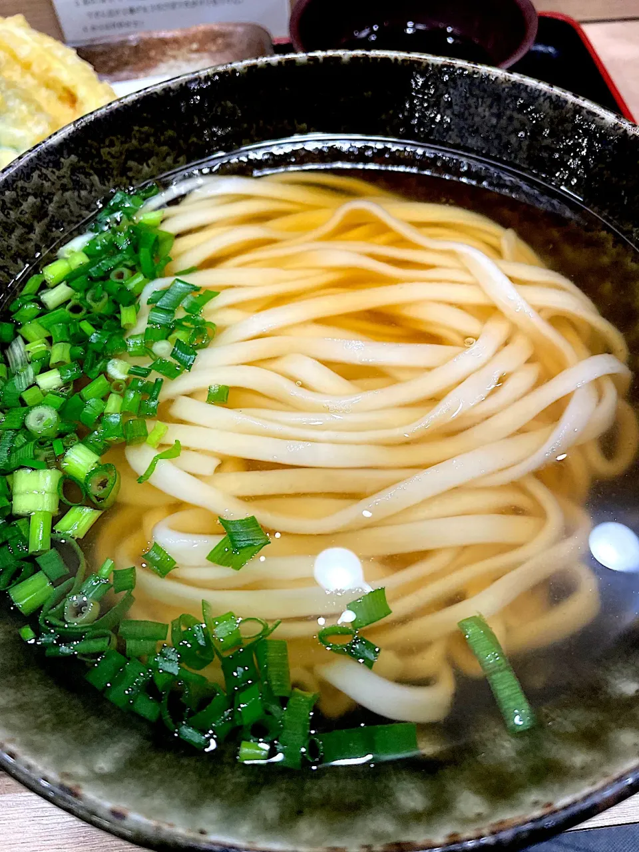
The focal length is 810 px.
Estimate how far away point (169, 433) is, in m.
0.232
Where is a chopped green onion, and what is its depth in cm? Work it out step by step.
Position in the image: (498, 674)
Edges: (470, 618), (526, 730)
Size in pixels = √((526 − 470)² + (730 − 618)²) = 125 px
Real size ≈ 3.1 cm
Depth = focal length × real size / size in pixels = 810 × 3.1 / 125 = 20.1 cm
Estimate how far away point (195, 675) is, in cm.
19.4
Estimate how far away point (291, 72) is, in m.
0.276
